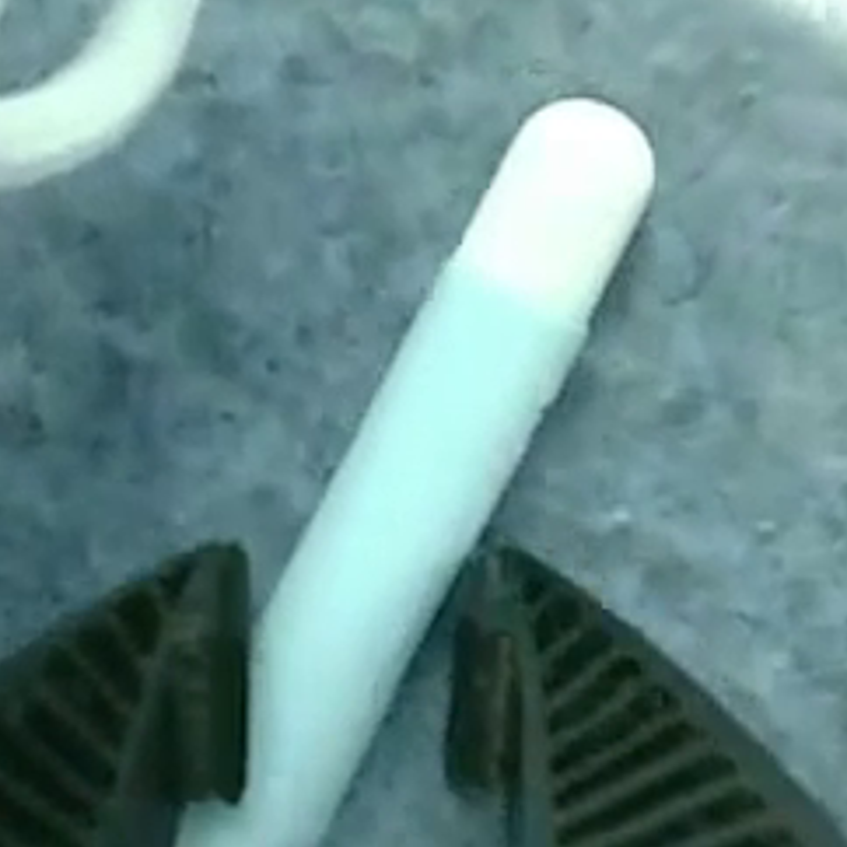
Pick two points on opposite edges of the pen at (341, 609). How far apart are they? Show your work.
Physical span ≈ 1.2 cm
Edges: (281, 578), (414, 648)
Span in pixels = √((414 - 281)² + (648 - 578)²) = 150 px
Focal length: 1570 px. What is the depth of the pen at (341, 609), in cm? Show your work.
Depth = focal length × physical span / span in pixels = 1570 × 1.2 / 150 = 12.6 cm
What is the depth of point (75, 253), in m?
0.132
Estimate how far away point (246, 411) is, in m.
0.129
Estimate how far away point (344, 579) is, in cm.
12.1
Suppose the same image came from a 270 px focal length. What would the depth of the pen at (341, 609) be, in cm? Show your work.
Depth = focal length × physical span / span in pixels = 270 × 1.2 / 150 = 2.2 cm
